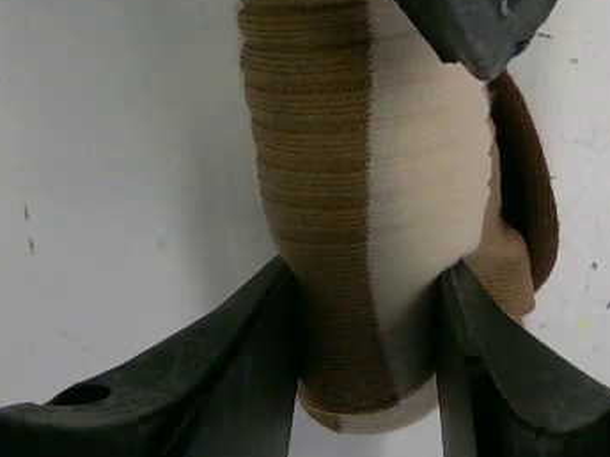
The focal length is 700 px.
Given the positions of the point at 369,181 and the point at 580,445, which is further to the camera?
the point at 369,181

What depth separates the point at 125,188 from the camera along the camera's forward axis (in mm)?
157

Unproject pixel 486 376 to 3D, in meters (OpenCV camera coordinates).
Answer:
(0.022, 0.018, 0.083)

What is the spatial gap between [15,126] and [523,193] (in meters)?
0.107

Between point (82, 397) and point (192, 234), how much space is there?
0.282 ft

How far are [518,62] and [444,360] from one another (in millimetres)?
70

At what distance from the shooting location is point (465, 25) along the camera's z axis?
0.211 feet

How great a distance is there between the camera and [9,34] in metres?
0.140

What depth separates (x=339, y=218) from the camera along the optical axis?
0.116 meters

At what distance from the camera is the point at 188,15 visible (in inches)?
5.57

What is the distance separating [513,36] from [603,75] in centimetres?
9.7

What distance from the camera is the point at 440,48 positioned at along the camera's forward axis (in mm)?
73

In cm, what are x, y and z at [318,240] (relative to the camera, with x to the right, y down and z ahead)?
(0.3, 0.2, 11.9)

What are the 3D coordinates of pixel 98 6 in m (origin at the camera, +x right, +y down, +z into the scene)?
(-0.040, -0.044, 0.139)

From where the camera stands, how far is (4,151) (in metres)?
0.151

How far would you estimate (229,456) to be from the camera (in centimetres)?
9.4

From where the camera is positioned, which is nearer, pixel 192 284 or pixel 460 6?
pixel 460 6

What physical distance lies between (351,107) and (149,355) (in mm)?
46

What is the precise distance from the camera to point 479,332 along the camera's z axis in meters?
0.098

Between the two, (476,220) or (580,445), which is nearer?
(580,445)

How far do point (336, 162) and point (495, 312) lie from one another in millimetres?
34

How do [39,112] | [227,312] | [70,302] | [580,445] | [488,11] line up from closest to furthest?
[580,445] → [488,11] → [227,312] → [39,112] → [70,302]

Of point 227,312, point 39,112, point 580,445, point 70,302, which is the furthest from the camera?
point 70,302
